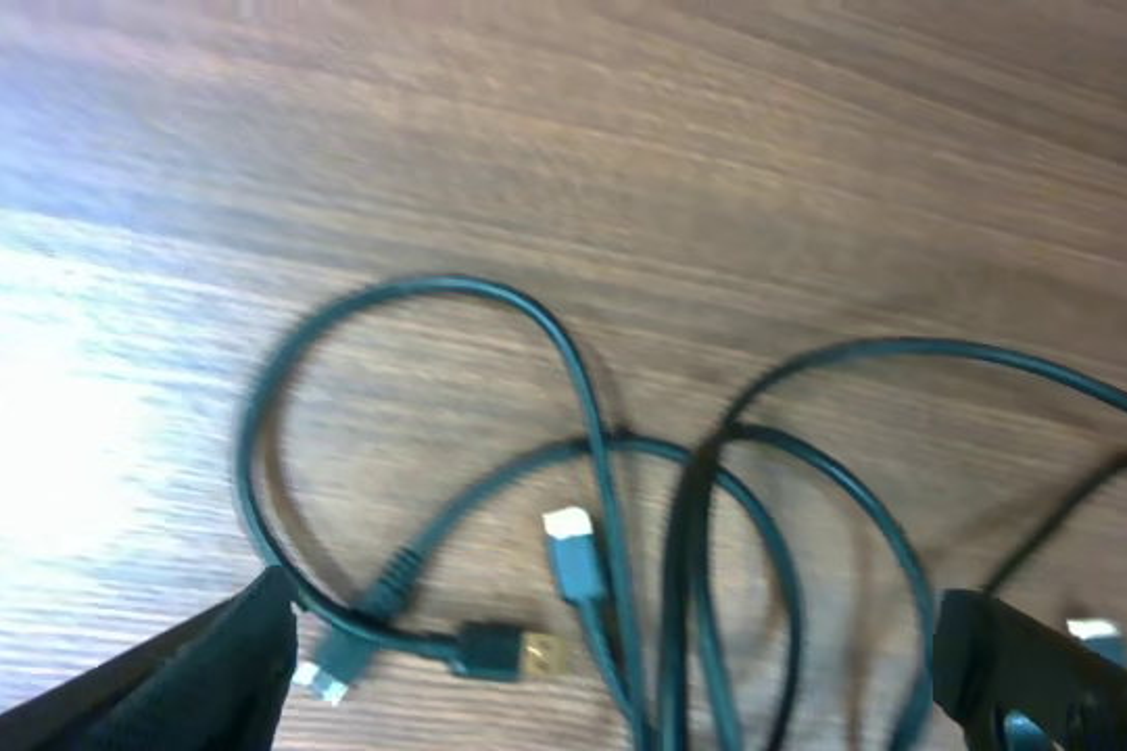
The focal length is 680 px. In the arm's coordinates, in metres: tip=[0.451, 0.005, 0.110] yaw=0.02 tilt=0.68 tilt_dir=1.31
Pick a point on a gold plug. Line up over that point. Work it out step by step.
Gold plug: pixel (512, 656)
Going straight down, the gripper lands at: (541, 568)
Gap right in the picture ≈ -0.008 m
Gap up in the picture ≈ -0.024 m
Picture right, in the arm's axes = (cos(yaw), sin(yaw)) = (cos(0.02), sin(0.02)) = (1.000, 0.020)
Picture up, in the arm's axes = (-sin(yaw), cos(yaw)) = (-0.020, 1.000)
Move = gap right × picture right + gap up × picture up = -0.008 × (1.000, 0.020) + (-0.024) × (-0.020, 1.000) = (-0.008, -0.024) m
Target = tip + move = (0.451, 0.005) + (-0.008, -0.024) = (0.443, -0.019) m
Length of the move = √((-0.008)² + (-0.024)²) = 0.025 m
Lined up to begin with (within 0.02 m)? 0.025 ≥ 0.02, so no
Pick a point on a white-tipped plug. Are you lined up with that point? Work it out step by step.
White-tipped plug: pixel (570, 530)
Going straight down, the gripper lands at: (541, 568)
Gap right in the picture ≈ 0.008 m
Gap up in the picture ≈ 0.012 m
Picture right, in the arm's axes = (cos(yaw), sin(yaw)) = (cos(0.02), sin(0.02)) = (1.000, 0.020)
Picture up, in the arm's axes = (-sin(yaw), cos(yaw)) = (-0.020, 1.000)
Move = gap right × picture right + gap up × picture up = 0.008 × (1.000, 0.020) + 0.012 × (-0.020, 1.000) = (0.008, 0.012) m
Target = tip + move = (0.451, 0.005) + (0.008, 0.012) = (0.459, 0.017) m
Length of the move = √(0.008² + 0.012²) = 0.014 m
Lined up (within 0.02 m)? 0.014 < 0.02, so yes
